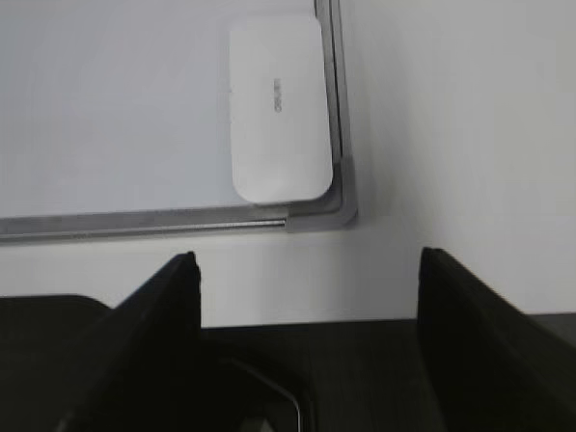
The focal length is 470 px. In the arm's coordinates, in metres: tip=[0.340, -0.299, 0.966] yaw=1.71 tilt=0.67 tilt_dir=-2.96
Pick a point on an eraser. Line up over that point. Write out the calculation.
Eraser: at (280, 121)
Where the gripper would land: (311, 292)
Gap right in the picture ≈ -0.019 m
Gap up in the picture ≈ 0.111 m
Picture right, in the arm's axes = (cos(yaw), sin(yaw)) = (cos(1.71), sin(1.71)) = (-0.139, 0.990)
Picture up, in the arm's axes = (-sin(yaw), cos(yaw)) = (-0.990, -0.139)
Move = gap right × picture right + gap up × picture up = -0.019 × (-0.139, 0.990) + 0.111 × (-0.990, -0.139) = (-0.107, -0.034) m
Target = tip + move = (0.340, -0.299) + (-0.107, -0.034) = (0.233, -0.333) m
Length of the move = √((-0.107)² + (-0.034)²) = 0.112 m
Already lined up (within 0.02 m)? 0.112 ≥ 0.02, so no
